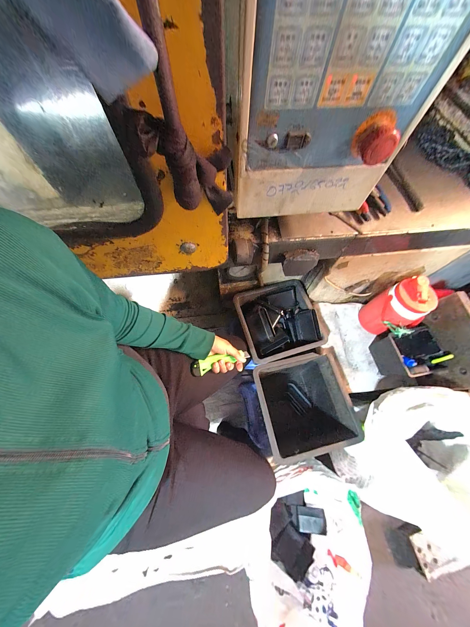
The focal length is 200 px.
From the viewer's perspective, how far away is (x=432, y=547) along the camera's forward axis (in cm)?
76.2

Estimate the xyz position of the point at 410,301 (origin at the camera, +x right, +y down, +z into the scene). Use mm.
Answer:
(504, -34, 573)

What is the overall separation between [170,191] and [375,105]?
10.43 inches

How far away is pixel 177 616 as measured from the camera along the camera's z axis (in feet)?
2.427

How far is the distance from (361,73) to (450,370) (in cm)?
72.7

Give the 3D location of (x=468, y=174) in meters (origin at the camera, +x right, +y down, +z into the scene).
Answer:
(0.603, -0.359, 0.516)

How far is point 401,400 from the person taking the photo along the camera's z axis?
525 millimetres

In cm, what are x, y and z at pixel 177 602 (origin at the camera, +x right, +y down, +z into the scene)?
(-21.8, 109.1, 75.1)

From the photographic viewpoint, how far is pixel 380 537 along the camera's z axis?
850 millimetres

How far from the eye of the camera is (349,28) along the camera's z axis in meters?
0.180

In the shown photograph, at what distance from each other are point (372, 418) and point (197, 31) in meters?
0.786

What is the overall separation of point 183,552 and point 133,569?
204 mm

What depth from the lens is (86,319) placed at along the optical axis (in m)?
0.211

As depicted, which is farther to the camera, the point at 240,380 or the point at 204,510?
the point at 240,380

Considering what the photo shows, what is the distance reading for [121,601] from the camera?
0.760 metres

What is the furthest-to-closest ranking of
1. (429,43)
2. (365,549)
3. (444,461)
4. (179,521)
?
(444,461) > (365,549) > (179,521) > (429,43)

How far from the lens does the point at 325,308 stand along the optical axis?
0.767m

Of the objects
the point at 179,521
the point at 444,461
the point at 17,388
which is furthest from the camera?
the point at 444,461

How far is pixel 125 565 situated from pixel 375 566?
1.027 m

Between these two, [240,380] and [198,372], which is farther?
[240,380]

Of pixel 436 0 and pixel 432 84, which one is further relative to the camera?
pixel 432 84

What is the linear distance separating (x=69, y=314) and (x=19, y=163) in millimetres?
389

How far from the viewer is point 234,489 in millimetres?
503
